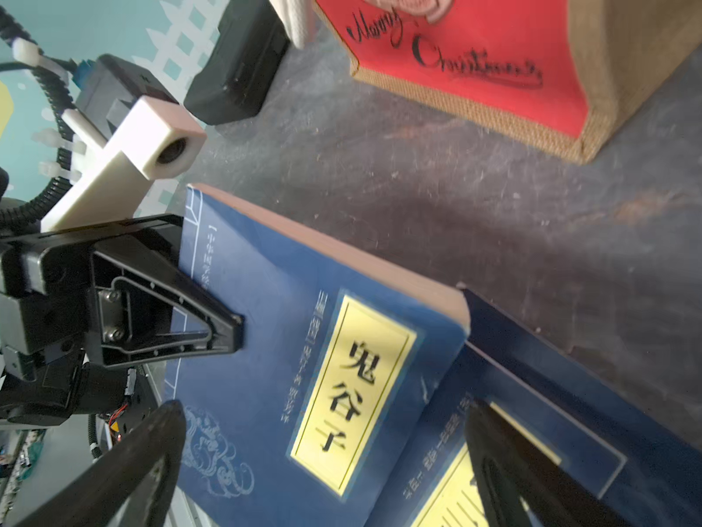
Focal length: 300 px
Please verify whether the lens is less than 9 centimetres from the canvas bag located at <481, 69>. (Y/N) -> N
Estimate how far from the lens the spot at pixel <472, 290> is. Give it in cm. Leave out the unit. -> 19
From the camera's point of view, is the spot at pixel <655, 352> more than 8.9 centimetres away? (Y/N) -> Y
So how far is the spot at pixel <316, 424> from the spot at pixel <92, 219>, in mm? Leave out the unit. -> 153
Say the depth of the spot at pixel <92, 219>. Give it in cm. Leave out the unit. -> 15
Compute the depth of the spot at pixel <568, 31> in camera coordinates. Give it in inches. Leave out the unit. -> 5
